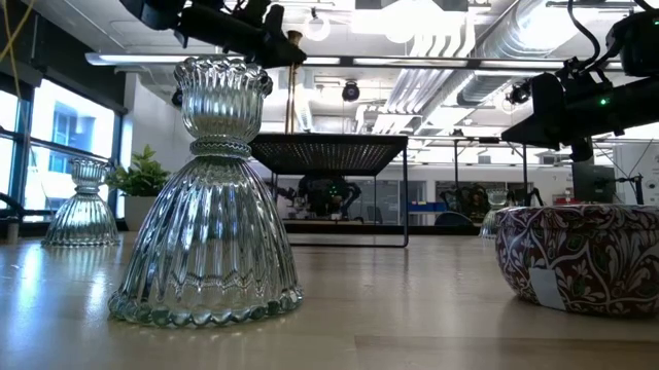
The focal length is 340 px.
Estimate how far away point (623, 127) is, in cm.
43.1
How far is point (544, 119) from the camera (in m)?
0.427
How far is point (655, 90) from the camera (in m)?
0.395
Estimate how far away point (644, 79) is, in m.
0.410
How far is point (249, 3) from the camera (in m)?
0.571
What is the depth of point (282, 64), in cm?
63.2
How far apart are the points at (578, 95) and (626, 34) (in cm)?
8.3
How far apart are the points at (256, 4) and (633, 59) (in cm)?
54.7
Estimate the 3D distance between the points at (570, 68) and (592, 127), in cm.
8.7
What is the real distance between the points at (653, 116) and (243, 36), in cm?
58.1
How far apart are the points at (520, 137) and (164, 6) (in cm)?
57.1
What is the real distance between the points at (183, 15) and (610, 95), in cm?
61.5
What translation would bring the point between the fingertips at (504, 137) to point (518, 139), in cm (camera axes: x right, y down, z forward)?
0.7, 0.7, -2.9
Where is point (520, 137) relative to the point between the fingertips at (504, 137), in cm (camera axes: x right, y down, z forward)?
0.9, 0.4, -3.1
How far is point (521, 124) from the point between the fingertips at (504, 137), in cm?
3.4
